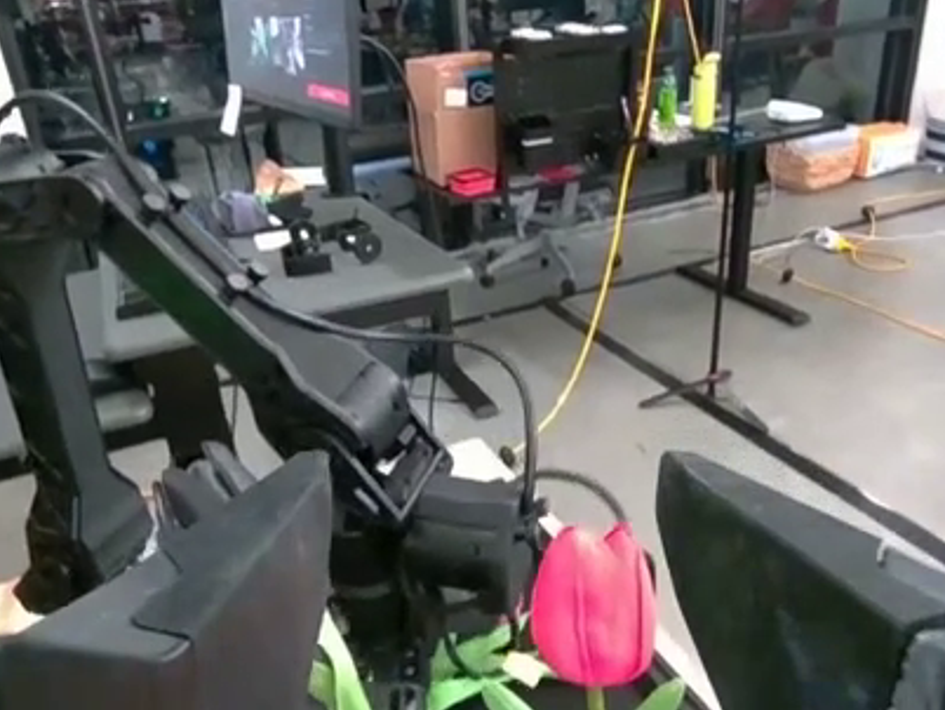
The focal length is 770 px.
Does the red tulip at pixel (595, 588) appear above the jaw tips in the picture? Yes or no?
No.
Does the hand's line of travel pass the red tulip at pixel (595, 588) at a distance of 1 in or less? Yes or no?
No.
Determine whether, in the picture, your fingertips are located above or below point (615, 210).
Below.
